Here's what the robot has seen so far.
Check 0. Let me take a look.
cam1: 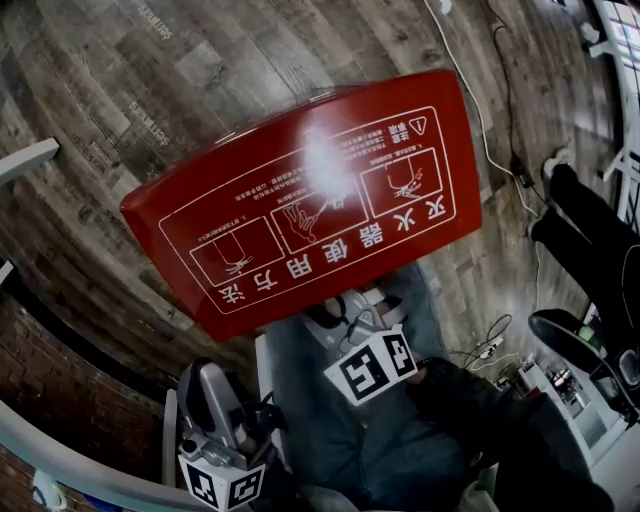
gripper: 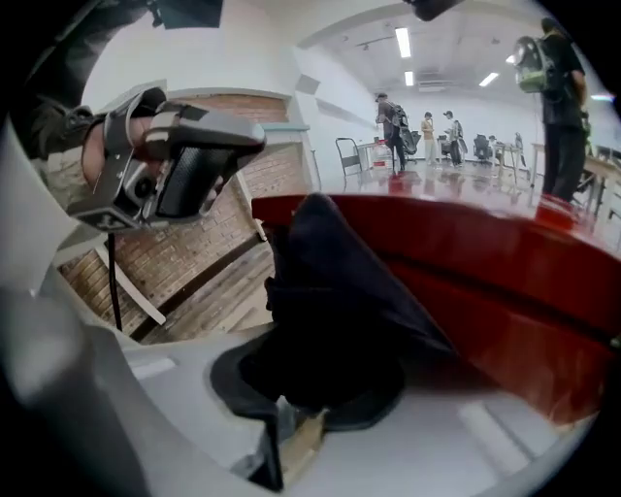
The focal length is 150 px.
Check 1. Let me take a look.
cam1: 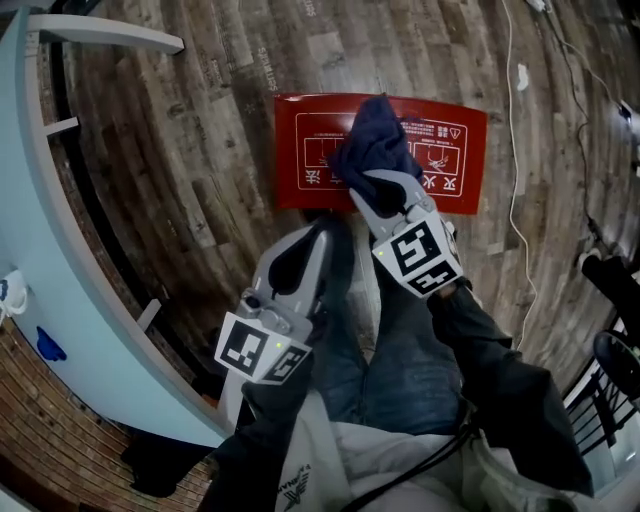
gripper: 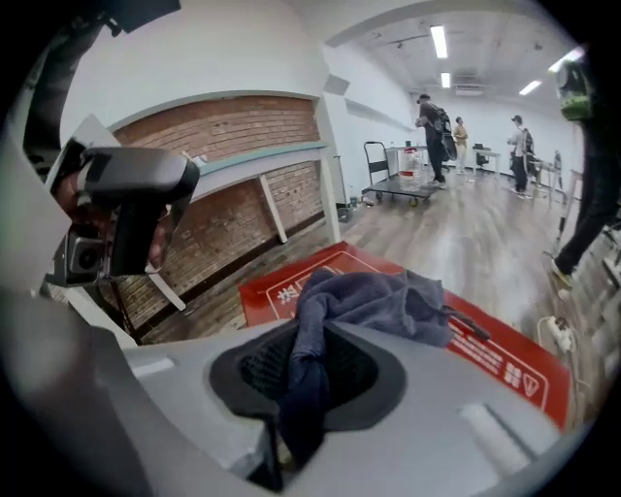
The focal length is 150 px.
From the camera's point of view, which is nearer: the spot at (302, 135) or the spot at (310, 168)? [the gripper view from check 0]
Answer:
the spot at (302, 135)
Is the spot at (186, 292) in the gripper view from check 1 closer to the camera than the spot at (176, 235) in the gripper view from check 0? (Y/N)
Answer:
N
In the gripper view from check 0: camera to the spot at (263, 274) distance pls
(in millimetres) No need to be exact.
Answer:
967 mm
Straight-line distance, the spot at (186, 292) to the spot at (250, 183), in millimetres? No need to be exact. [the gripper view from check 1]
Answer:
1101 mm
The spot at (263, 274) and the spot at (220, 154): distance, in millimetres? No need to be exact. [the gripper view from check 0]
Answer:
934 mm
